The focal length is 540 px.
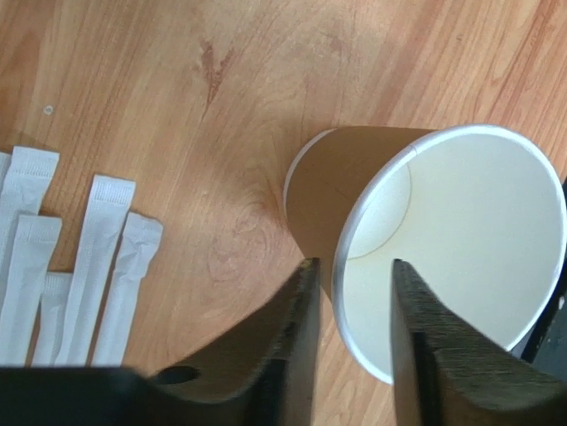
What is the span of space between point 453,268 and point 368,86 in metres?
0.088

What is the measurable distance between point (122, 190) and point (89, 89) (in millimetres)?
39

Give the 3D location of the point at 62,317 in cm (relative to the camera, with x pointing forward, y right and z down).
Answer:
(22.4, -8.5, 4.1)

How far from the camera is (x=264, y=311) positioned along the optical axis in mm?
108

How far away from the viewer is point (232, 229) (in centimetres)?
23.7

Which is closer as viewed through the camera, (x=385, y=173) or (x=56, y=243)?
(x=385, y=173)

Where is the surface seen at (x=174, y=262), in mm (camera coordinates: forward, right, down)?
(234, -45, 21)

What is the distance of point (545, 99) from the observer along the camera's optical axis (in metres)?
0.269

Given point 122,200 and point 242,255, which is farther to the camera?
point 242,255

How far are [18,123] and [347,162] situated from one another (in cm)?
11.7

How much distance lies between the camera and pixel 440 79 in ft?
0.812

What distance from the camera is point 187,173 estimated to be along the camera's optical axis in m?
0.225

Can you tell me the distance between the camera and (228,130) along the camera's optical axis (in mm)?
225

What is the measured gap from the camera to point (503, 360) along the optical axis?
0.080 m

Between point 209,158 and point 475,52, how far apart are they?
13.6cm

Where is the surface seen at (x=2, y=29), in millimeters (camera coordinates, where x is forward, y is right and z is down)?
(193, -93, -62)

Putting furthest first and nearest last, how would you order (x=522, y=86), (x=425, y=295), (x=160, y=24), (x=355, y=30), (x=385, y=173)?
(x=522, y=86), (x=355, y=30), (x=160, y=24), (x=385, y=173), (x=425, y=295)

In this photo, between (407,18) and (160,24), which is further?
(407,18)

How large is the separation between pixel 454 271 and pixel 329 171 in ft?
0.231

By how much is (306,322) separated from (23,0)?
15.6 cm

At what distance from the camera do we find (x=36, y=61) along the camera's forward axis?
199mm

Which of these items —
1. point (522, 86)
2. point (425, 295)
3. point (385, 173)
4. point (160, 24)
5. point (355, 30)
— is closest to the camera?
point (425, 295)

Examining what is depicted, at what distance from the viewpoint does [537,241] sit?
0.597ft
